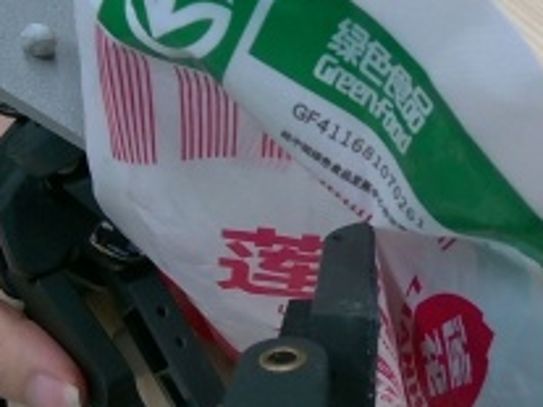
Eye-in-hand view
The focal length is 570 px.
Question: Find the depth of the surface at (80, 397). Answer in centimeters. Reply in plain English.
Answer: The distance between the lens and the surface at (80, 397) is 16.0 cm.

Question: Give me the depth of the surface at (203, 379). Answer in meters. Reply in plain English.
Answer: The camera sees the surface at (203, 379) at a depth of 0.169 m.

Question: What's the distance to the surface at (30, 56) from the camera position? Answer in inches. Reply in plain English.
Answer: The camera is separated from the surface at (30, 56) by 4.6 in.

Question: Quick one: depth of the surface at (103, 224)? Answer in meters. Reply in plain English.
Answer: The camera is separated from the surface at (103, 224) by 0.165 m.

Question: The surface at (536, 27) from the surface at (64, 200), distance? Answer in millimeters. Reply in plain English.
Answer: The Euclidean distance from the surface at (536, 27) to the surface at (64, 200) measures 268 mm.

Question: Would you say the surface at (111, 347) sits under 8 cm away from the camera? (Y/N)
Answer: N

